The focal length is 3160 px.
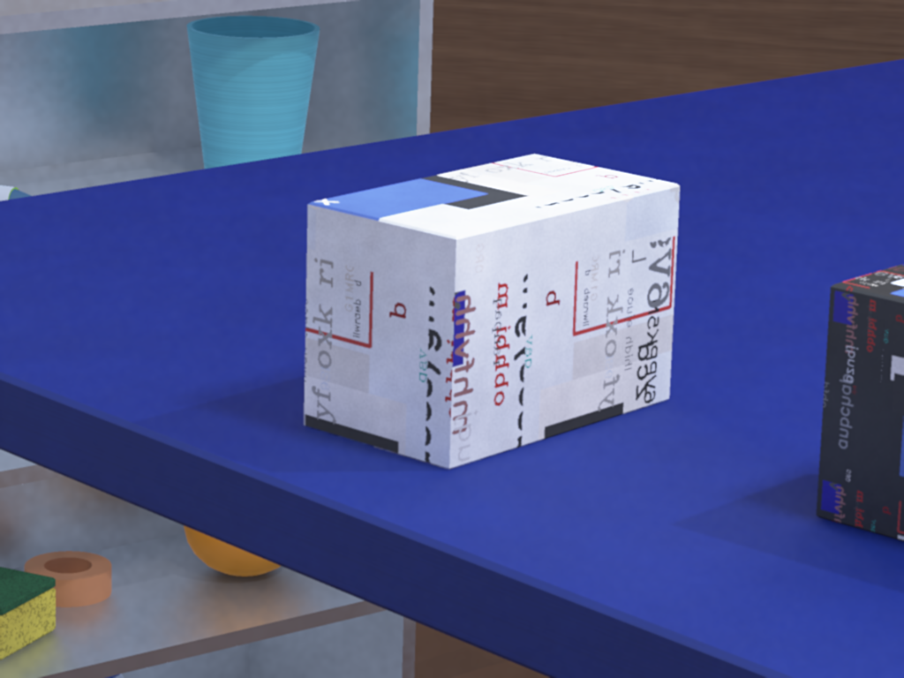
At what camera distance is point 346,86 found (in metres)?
2.099

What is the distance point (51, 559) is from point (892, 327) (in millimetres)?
1212

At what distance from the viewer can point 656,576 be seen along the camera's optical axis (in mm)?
956

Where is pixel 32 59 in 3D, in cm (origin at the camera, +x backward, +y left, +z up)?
(-206.7, 27.5, 18.3)

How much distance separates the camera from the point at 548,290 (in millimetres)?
1072

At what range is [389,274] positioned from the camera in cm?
105.3

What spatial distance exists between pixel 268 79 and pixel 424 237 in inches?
39.22

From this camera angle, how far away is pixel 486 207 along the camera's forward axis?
3.516 feet

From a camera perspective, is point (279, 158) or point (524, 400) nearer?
point (524, 400)

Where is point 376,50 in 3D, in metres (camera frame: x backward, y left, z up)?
(-2.067, 0.049, 0.189)

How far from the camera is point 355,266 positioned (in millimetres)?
1063

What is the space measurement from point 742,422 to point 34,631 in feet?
3.230

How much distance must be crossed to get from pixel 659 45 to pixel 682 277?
221.8cm

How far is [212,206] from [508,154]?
18.6 cm

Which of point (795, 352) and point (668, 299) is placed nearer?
point (668, 299)

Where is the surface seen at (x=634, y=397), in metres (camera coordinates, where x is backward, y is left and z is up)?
(-1.122, -0.065, -0.021)

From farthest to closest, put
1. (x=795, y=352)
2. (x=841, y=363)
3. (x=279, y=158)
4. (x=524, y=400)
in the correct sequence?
(x=279, y=158), (x=795, y=352), (x=524, y=400), (x=841, y=363)

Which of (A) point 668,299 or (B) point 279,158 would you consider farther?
(B) point 279,158

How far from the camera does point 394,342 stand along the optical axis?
3.468 feet

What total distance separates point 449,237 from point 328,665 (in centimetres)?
121.3

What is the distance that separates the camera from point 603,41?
3.514 metres

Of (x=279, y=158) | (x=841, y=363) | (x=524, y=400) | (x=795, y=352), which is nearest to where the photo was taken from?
(x=841, y=363)

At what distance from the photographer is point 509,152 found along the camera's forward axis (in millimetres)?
1545
